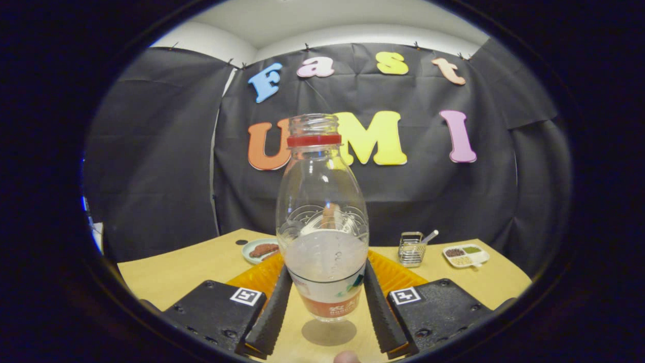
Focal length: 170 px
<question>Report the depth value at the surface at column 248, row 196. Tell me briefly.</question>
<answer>Roughly 84.6 cm from the viewpoint.</answer>
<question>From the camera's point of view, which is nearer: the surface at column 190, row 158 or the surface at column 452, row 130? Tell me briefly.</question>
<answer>The surface at column 452, row 130, by the look of it.</answer>
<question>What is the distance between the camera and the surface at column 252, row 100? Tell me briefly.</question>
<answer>The depth is 93.9 cm.</answer>
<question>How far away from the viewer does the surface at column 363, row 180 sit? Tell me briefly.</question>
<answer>Depth: 67.2 cm.</answer>
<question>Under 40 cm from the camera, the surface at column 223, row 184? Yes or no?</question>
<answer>no</answer>
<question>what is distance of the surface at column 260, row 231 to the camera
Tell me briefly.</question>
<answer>82.0 cm or so.</answer>
